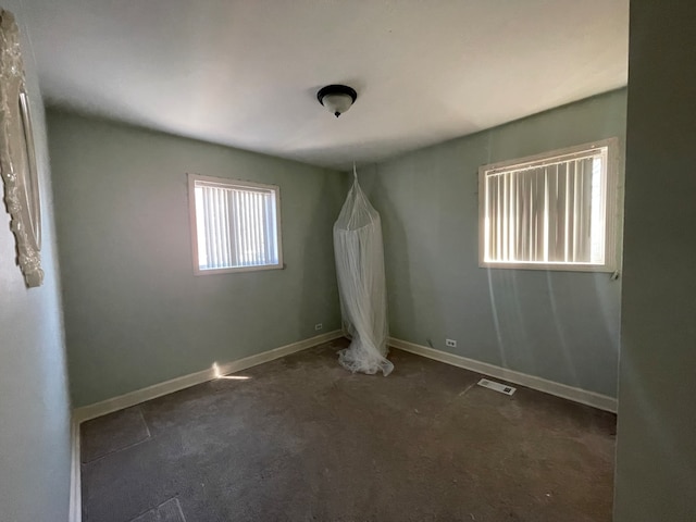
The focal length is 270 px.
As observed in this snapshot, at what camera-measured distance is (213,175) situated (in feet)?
9.06

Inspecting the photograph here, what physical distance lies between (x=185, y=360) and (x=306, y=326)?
139 cm

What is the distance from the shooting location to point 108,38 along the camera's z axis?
1.34 metres

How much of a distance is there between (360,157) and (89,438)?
11.2ft

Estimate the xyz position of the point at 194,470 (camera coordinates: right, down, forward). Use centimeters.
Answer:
(-92, 125, 163)

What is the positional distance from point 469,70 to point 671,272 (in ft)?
5.02

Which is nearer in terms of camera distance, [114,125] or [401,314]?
[114,125]

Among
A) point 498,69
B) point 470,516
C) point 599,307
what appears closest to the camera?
point 470,516

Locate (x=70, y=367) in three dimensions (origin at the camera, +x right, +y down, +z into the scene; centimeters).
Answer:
(-211, 81, 208)

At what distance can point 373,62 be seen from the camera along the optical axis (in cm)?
158

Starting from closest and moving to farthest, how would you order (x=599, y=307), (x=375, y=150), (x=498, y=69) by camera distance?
1. (x=498, y=69)
2. (x=599, y=307)
3. (x=375, y=150)

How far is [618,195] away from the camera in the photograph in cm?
198

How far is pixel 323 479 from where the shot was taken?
155 centimetres

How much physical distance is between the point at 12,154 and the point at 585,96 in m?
3.08

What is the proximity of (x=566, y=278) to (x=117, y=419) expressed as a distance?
374cm

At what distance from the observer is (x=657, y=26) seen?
0.71 metres

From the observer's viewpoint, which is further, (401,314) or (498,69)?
(401,314)

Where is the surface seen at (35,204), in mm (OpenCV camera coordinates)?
(-1183, -212, 1036)

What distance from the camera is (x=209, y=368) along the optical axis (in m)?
2.76

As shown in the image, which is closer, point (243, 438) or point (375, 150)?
point (243, 438)

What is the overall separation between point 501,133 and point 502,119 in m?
0.17

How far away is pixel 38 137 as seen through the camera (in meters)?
1.41

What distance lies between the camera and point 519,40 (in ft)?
4.71
